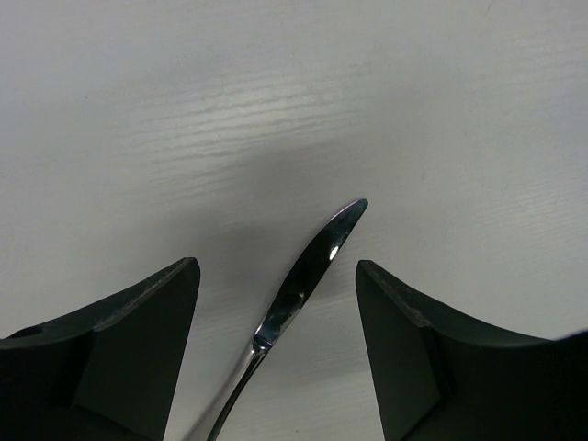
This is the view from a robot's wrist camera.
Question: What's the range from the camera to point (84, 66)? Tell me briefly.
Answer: The camera is 0.162 m from point (84, 66).

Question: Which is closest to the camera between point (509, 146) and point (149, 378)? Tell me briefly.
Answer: That's point (149, 378).

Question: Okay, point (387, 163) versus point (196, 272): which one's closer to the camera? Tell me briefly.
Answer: Point (196, 272) is nearer the lens.

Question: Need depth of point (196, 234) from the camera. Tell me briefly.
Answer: Looks like 0.178 m.

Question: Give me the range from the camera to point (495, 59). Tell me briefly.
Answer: 0.173 m from the camera.

